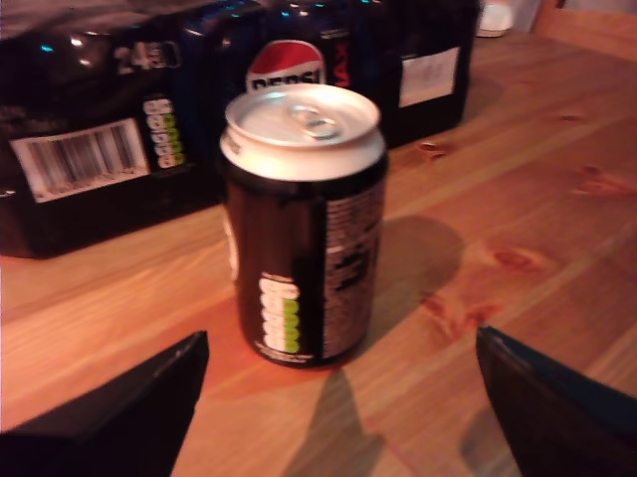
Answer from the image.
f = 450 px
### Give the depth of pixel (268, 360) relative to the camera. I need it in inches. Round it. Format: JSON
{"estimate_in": 8}

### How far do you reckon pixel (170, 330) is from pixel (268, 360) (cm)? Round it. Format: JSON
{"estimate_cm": 6}

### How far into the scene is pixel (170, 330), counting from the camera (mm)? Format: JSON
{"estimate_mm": 228}

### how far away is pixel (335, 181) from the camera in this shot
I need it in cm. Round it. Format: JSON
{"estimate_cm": 15}

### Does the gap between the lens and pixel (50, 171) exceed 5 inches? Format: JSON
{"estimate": true}

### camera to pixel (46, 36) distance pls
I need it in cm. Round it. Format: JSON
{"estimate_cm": 22}

